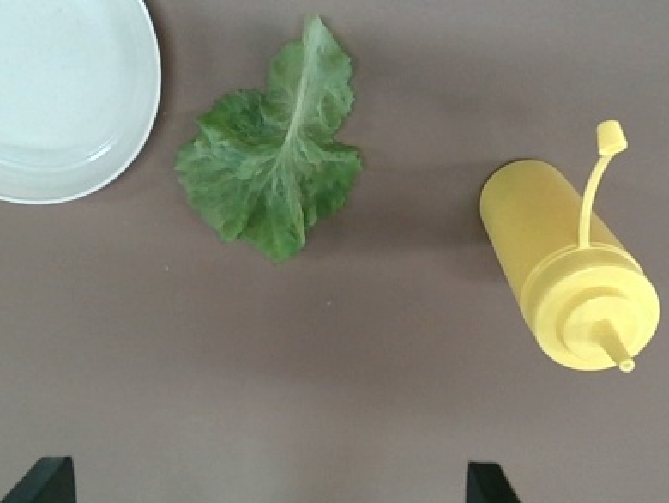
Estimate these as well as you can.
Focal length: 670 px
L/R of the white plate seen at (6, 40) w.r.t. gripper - Left.
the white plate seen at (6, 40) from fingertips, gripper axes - 19.8 centimeters to the left, 15.7 centimeters up, 30.0 centimeters forward.
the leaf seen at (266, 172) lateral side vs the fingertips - Left.
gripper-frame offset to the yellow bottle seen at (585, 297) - 13.9 centimeters to the right, 1.2 centimeters up, 15.5 centimeters forward.
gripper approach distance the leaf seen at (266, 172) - 30.5 centimeters.
